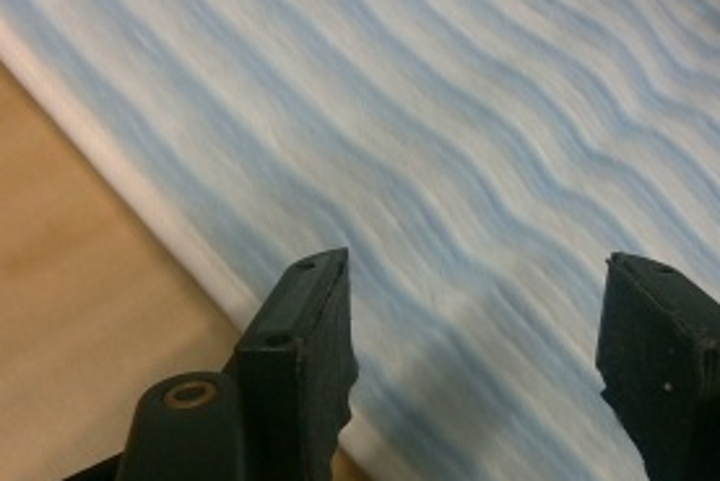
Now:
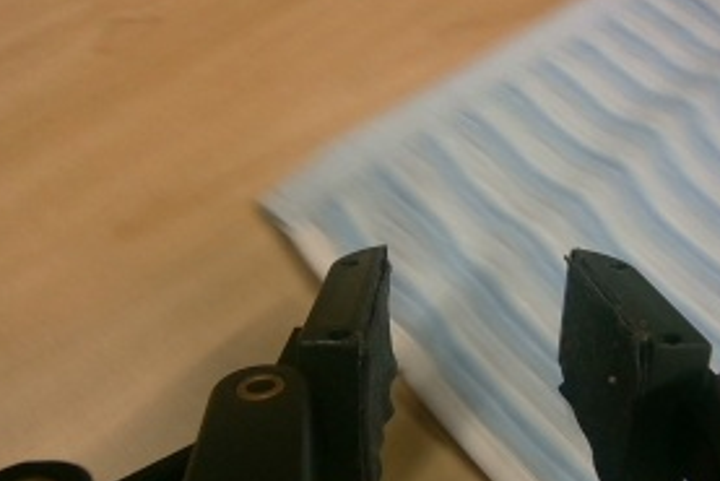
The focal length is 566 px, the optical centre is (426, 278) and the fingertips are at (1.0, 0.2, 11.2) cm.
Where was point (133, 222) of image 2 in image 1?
[23, 255]
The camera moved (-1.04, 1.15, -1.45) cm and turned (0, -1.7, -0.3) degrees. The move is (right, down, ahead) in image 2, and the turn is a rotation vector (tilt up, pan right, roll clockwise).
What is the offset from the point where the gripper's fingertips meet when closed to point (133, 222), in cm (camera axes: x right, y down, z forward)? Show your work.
In image 1: (23, 255)
Lens distortion: small
Corrected for the turn = (23, 255) rotated by (0, 1.7, 0.3) degrees = (48, 253)
Disparity in x = 48 - 133 = -85 px
Pixels from centre = 48 - 426 = -378 px
Depth = (focal length * move right - pixels from centre * move ahead) / disparity = (566 * (-1.04) - (-378) * (-1.45)) / (-85) = (-588.64 - 548.1) / (-85) = -1136.74 / (-85) = 13.4 cm
Right of the camera = (x - centre x) * depth / focal length = (133 - 426) * 13.4 / 566 = -6.9 cm
Down from the camera = (y - centre y) * depth / focal length = (222 - 278) * 13.4 / 566 = -1.3 cm
Offset = (right, down, depth) - fingertips = (-6.9, -1.3, 13.4) - (1.0, 0.2, 11.2) = (-7.9, -1.5, 2.2) cm
Between the fingers? no
